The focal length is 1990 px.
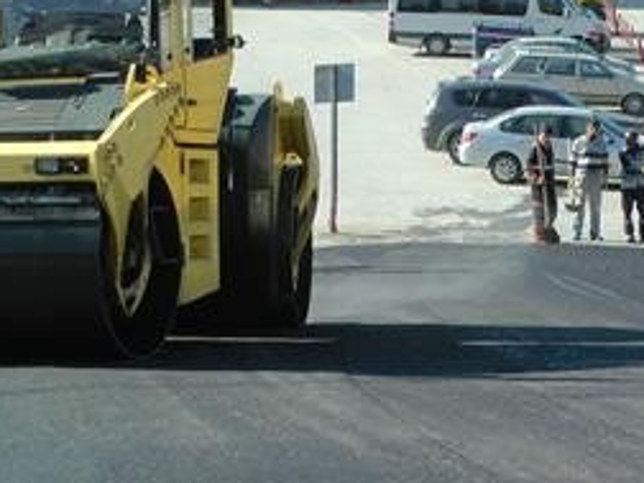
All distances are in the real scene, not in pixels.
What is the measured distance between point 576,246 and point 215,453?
17832 millimetres

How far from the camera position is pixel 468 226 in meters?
32.9

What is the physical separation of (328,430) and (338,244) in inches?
811

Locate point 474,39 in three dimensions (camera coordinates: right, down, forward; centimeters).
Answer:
(426, -566, 5562)

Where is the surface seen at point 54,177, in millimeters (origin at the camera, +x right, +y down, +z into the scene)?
(-1487, -356, 11172)

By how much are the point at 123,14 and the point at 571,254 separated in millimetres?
12606

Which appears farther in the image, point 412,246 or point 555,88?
point 555,88

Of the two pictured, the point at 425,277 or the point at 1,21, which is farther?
the point at 425,277

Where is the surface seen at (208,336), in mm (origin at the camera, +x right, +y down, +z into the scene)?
(-822, 685, 14435)

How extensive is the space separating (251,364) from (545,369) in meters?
1.83

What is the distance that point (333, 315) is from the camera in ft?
55.6

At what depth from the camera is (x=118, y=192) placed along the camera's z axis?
11.3m

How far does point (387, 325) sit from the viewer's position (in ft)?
51.4

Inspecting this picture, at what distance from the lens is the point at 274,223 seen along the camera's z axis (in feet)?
45.3

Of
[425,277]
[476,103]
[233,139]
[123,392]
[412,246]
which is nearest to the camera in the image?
[123,392]

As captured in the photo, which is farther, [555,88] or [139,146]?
[555,88]

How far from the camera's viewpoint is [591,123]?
33185mm

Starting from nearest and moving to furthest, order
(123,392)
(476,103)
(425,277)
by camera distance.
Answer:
1. (123,392)
2. (425,277)
3. (476,103)

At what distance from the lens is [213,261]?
518 inches

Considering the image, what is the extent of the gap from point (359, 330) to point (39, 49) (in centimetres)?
383

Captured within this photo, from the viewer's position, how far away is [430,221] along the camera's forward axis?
3336 centimetres

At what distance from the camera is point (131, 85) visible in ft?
39.3

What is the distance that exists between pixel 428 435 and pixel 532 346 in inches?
173
